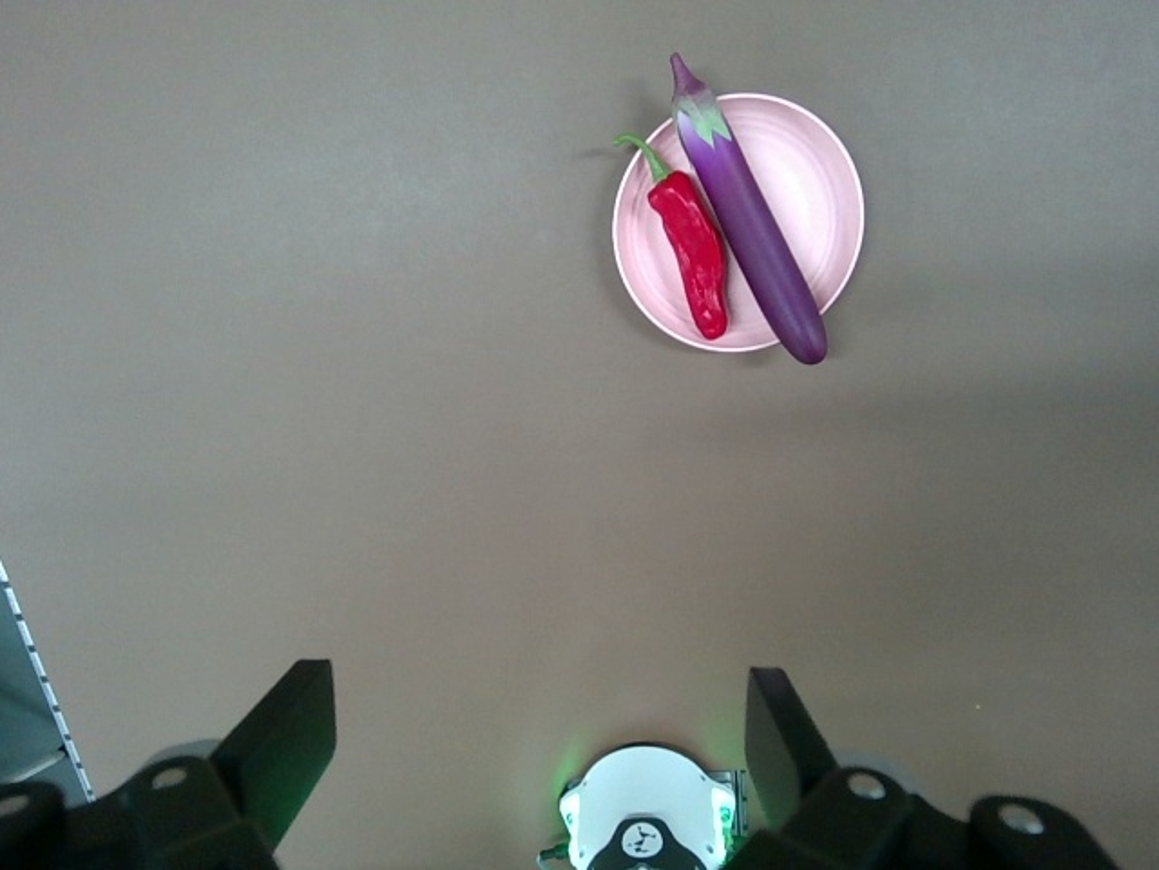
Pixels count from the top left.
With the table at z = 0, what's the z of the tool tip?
approximately 479 millimeters
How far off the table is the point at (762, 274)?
approximately 55 millimeters
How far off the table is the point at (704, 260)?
approximately 40 millimeters
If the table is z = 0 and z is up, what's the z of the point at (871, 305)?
approximately 0 millimeters
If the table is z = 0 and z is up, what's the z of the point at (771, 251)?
approximately 57 millimeters
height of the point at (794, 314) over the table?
approximately 59 millimeters
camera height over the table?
approximately 617 millimeters
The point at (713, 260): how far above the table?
approximately 39 millimeters
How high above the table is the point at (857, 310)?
approximately 0 millimeters
